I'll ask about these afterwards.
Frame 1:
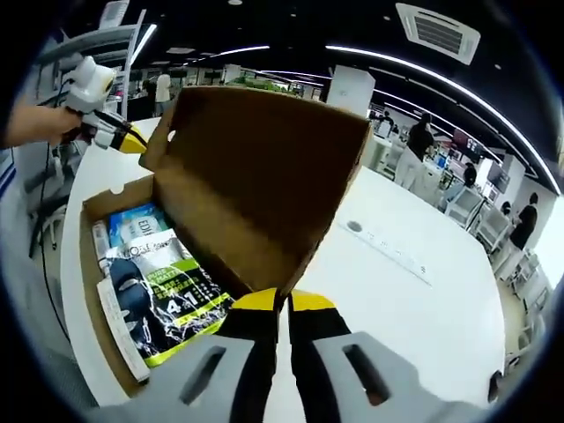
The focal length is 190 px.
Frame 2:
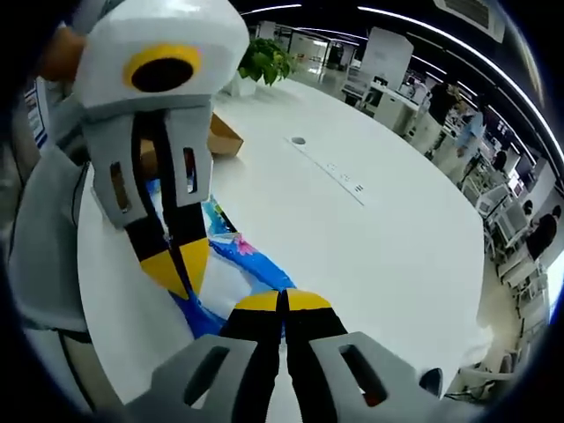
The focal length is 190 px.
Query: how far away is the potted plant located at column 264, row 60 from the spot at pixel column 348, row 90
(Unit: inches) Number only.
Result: 109.8
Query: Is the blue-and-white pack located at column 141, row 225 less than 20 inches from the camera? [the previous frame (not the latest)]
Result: yes
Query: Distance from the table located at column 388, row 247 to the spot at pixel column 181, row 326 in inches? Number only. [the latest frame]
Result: 14.2
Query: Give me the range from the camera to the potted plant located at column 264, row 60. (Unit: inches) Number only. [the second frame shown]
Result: 20.8
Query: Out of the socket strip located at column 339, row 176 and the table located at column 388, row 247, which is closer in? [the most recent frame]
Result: table
